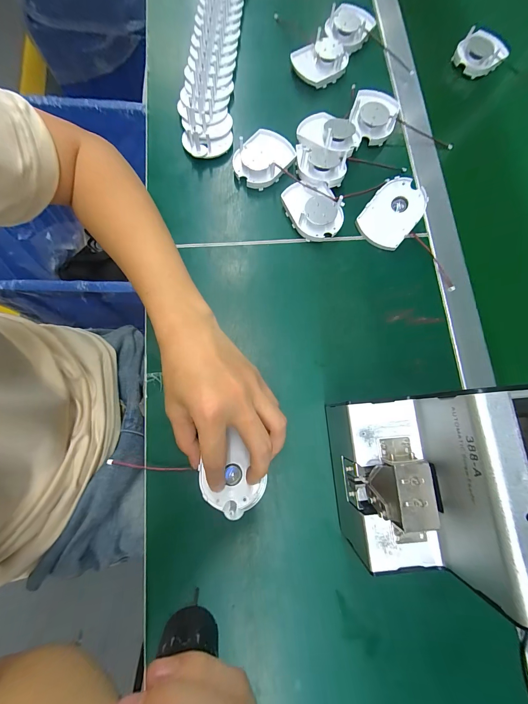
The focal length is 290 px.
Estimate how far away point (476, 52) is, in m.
0.398
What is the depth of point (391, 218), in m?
0.333
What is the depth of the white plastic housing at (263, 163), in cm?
35.5
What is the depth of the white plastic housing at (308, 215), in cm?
34.9
